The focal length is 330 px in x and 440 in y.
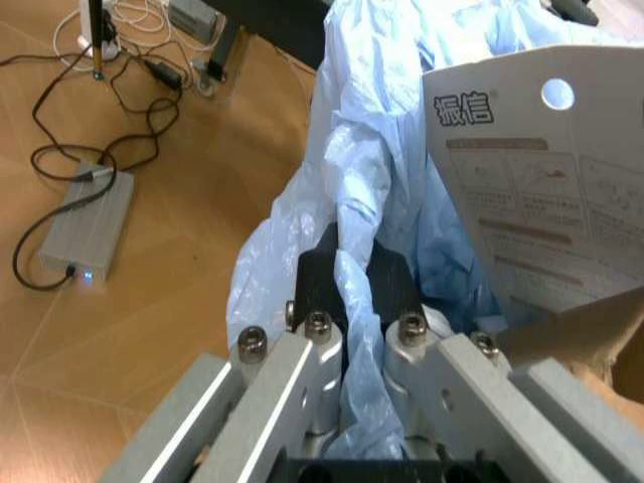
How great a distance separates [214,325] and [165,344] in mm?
126

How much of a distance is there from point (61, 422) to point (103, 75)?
86.6cm

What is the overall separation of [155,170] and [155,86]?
32.6cm

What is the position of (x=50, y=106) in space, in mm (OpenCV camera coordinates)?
(-813, -311, 970)

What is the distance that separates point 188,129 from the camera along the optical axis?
116.5cm

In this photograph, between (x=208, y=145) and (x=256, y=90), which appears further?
(x=256, y=90)

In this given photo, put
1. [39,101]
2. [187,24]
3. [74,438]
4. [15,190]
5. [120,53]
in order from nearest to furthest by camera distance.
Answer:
[74,438], [15,190], [39,101], [120,53], [187,24]

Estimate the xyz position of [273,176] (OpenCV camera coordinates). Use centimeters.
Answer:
(-17.7, -19.2, 124.3)

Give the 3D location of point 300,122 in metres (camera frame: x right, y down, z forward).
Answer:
(-0.087, -0.414, 1.478)

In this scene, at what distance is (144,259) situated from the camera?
878mm

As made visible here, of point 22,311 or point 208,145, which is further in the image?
point 208,145

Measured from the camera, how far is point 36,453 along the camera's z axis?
2.020 feet

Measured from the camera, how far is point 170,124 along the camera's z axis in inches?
44.91

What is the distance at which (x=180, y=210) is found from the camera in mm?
997

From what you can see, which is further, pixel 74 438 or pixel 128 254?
pixel 128 254

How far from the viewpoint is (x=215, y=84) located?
1294 mm

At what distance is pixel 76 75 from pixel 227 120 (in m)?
0.494

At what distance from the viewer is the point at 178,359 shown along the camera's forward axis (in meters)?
0.797

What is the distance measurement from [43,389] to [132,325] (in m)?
0.184

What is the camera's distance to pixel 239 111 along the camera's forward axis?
4.377 ft

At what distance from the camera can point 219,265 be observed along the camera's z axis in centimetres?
96.8

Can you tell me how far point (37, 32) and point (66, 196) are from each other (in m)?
0.591

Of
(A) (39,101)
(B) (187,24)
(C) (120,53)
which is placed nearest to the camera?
(A) (39,101)
